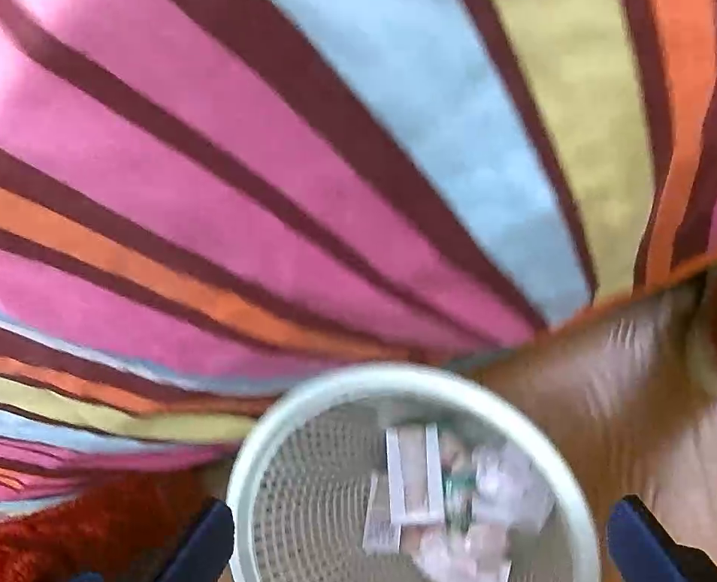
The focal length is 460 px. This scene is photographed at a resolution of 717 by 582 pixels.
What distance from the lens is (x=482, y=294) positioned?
204mm

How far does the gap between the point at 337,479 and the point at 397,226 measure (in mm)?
293

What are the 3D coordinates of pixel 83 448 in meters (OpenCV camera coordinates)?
(-0.187, 0.094, 0.254)

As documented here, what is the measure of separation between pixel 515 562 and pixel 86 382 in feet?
1.194

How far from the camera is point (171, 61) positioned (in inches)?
3.34

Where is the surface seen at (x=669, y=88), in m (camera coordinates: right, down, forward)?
(0.088, -0.066, 0.106)

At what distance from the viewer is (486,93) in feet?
0.355

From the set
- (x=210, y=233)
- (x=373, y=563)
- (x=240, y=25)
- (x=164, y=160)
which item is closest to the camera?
(x=240, y=25)

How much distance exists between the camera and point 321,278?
0.549 feet

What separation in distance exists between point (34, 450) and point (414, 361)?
0.272 m

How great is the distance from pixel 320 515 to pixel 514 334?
227 millimetres

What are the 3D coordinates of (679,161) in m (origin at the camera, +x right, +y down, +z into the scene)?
(0.115, -0.054, 0.136)

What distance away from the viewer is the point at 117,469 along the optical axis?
34.1 cm

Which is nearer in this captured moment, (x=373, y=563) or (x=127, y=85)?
(x=127, y=85)

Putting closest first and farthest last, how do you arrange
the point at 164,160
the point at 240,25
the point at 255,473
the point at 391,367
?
the point at 240,25 < the point at 164,160 < the point at 391,367 < the point at 255,473

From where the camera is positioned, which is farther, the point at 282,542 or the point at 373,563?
the point at 373,563

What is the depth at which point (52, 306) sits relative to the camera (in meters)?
0.140

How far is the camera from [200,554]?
84 millimetres

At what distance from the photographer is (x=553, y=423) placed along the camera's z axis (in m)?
0.407

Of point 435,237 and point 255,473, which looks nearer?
point 435,237

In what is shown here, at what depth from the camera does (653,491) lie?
0.345m

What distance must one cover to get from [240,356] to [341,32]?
5.97 inches

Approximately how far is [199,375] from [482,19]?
0.188 metres
